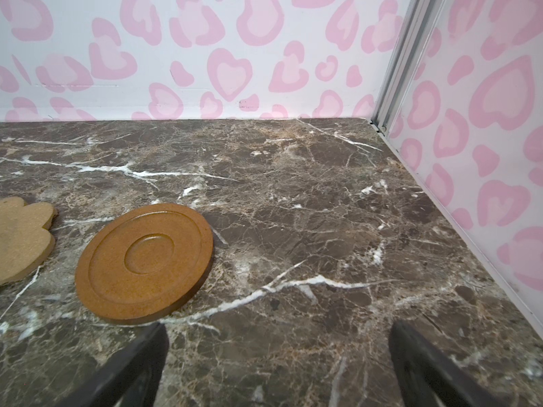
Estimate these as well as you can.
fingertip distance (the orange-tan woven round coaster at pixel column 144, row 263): 5.9 in
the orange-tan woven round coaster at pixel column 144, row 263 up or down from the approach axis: down
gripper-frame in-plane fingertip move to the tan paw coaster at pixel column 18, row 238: left by 9.1 in and down by 1.3 in
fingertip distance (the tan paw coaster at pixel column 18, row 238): 10.2 in
